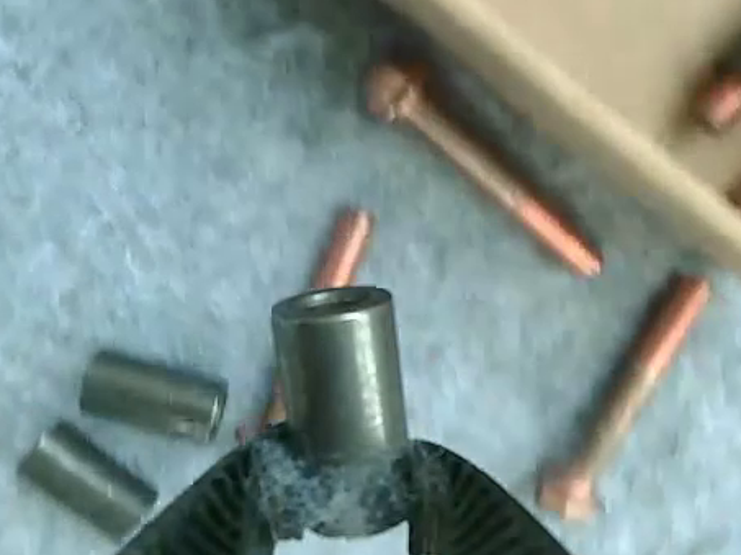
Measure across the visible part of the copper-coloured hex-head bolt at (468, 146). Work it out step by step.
Physical size ≈ 6.6 cm
Edges: (372, 72), (583, 235)
Size in the image = √((583 − 372)² + (235 − 72)²) = 267 px
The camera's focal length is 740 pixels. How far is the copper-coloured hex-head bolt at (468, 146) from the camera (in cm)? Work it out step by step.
Depth = focal length × physical size ÷ size in the image = 740 × 6.6 ÷ 267 = 18.3 cm
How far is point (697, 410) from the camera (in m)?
0.21
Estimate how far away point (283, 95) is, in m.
0.18
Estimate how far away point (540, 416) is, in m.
0.21
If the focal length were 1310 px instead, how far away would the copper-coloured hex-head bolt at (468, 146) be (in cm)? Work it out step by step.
Depth = focal length × physical size ÷ size in the image = 1310 × 6.6 ÷ 267 = 32.4 cm
